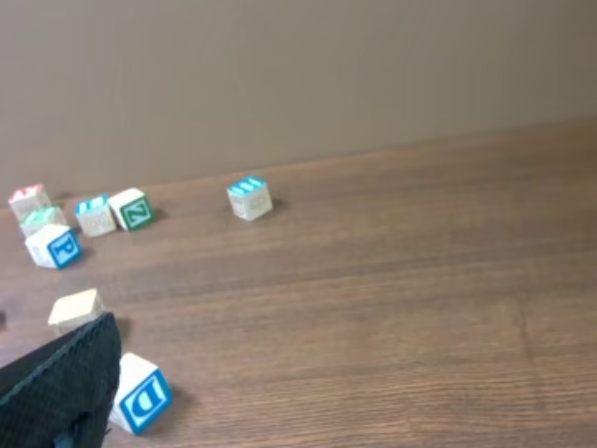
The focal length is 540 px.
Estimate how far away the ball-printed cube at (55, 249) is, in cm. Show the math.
True span ≈ 4.0 cm
Edge pixels: (45, 228), (63, 265)
Apparent span = √((63 − 45)² + (265 − 228)²) = 41 px
Depth = focal length × true span ÷ apparent span = 540 × 4.0 ÷ 41 = 52.7 cm
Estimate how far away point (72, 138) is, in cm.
62.6
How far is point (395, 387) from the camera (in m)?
0.319
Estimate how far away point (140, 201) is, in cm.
55.2
